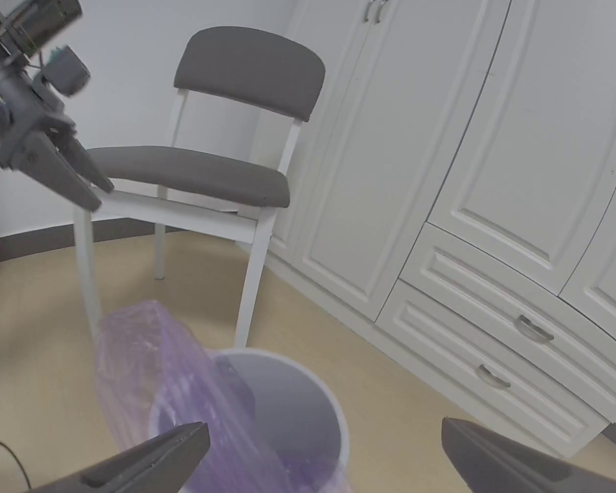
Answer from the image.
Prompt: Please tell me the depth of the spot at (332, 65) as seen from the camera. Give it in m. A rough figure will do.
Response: Around 0.81 m.

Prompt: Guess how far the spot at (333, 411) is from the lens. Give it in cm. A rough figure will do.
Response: Around 28 cm.

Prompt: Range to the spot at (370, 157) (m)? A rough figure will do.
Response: Around 0.76 m.

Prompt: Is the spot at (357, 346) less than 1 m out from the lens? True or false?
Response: True.

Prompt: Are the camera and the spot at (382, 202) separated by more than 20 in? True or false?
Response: True.

